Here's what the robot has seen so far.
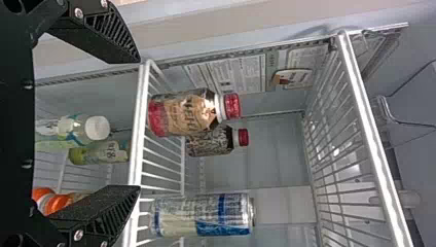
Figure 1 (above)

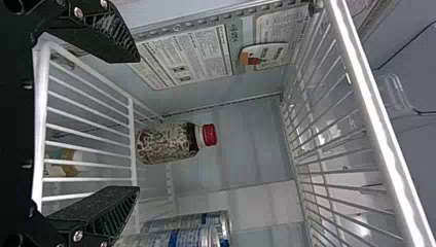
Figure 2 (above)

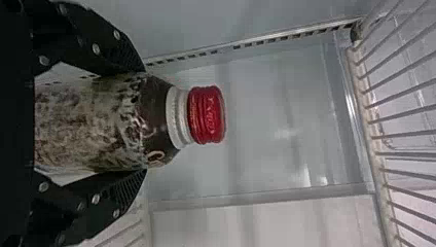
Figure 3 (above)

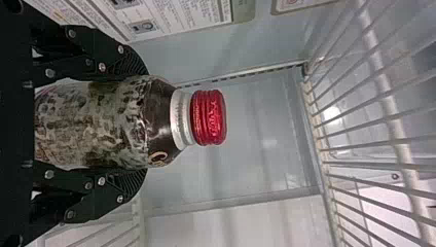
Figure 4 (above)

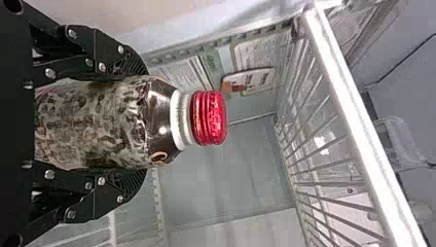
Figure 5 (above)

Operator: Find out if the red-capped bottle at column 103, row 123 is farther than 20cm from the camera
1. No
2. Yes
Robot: 1
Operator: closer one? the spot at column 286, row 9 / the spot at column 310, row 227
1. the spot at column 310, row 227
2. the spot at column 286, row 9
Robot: 2
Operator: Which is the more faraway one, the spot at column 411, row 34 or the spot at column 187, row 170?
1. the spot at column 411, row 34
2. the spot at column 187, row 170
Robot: 2
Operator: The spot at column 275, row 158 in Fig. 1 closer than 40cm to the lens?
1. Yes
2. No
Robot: 2
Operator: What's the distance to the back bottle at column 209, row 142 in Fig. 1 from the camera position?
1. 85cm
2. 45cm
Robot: 2
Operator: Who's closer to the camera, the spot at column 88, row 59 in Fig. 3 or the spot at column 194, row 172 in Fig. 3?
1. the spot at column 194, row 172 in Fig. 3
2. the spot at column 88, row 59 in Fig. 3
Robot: 2
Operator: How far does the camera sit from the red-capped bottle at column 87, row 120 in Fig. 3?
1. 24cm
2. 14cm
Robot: 2
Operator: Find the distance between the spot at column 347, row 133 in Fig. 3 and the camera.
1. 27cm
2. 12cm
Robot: 1
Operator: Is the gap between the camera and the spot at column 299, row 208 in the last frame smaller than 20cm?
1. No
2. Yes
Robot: 1
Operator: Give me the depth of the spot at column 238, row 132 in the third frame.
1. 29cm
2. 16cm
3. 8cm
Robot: 1
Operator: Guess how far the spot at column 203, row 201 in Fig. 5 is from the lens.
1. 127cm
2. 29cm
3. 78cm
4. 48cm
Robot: 4
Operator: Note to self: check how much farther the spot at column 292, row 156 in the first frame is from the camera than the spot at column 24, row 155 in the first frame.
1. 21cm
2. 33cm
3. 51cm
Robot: 3
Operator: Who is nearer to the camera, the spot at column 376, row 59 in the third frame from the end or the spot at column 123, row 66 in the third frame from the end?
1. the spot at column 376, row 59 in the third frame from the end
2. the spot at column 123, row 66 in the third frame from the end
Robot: 2
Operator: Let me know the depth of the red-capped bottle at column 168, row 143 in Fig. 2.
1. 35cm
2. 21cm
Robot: 1
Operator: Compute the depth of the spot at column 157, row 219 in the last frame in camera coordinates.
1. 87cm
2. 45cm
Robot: 2
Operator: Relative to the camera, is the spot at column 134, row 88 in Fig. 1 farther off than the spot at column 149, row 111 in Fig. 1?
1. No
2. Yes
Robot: 2
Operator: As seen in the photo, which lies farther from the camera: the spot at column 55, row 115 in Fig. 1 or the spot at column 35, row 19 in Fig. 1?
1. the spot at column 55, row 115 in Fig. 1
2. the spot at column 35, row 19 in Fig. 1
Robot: 1
